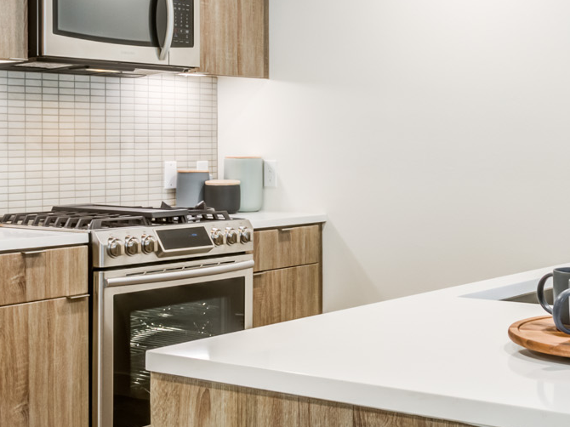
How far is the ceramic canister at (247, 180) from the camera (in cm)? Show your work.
Opposite edges: (244, 156), (244, 212)
Actual size ≈ 23.6 cm
Size in the image = 212 - 156 = 56 px
Focal length ≈ 1100 px
Depth = focal length · actual size / size in the image = 1100 · 23.6 / 56 = 463.6 cm
